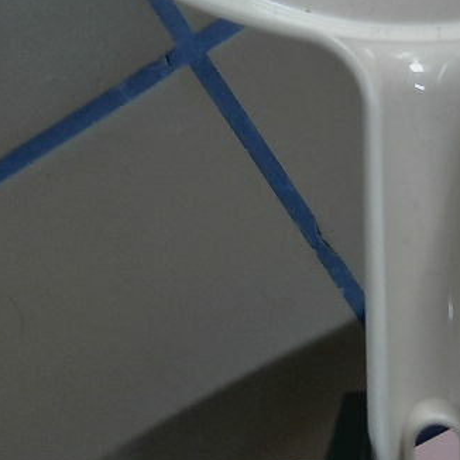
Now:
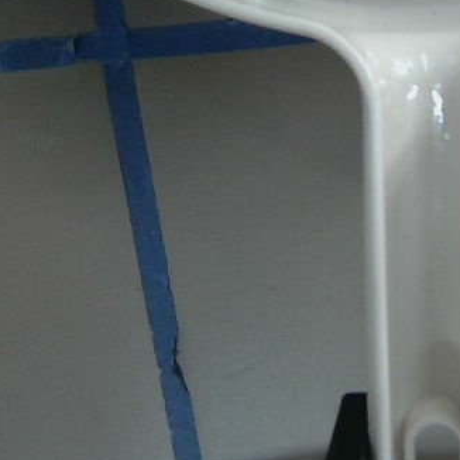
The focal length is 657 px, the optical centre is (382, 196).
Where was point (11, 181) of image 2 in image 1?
[166, 167]
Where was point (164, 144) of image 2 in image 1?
[250, 96]
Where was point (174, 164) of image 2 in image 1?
[262, 106]
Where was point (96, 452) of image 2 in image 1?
[298, 327]
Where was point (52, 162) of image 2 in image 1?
[186, 143]
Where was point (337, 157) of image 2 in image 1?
hidden
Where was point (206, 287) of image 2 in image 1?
[319, 179]
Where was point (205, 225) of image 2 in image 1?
[299, 137]
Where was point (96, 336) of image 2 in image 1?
[264, 247]
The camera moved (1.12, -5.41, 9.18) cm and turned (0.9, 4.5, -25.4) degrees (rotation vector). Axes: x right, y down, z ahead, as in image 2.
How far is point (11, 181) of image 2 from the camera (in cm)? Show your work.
Same point in image 1: (166, 167)
Lens distortion: small
With the camera's turn undone = (166, 167) rotated by (-0.9, -4.5, 25.4) degrees = (142, 73)
Parallax in x = 142 - 11 = 131 px
Pixels from centre = 142 - 382 = -240 px
Depth = (focal length · move right - pixels from centre · move ahead) / parallax = (657 · 1.12 - (-240) · 9.18) / 131 = (735.84 - (-2203.2)) / 131 = 2939.04 / 131 = 22.4 cm
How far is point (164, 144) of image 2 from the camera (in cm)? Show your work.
Same point in image 1: (250, 96)
Lens distortion: small
With the camera's turn undone = (250, 96) rotated by (-0.9, -4.5, 25.4) degrees = (252, 46)
Parallax in y = 46 - 144 = -98 px
Pixels from centre = 46 - 196 = -150 px
Depth = (focal length · move down - pixels from centre · move ahead) / parallax = (657 · (-5.41) - (-150) · 9.18) / (-98) = (-3554.37 - (-1377)) / (-98) = -2177.37 / (-98) = 22.2 cm
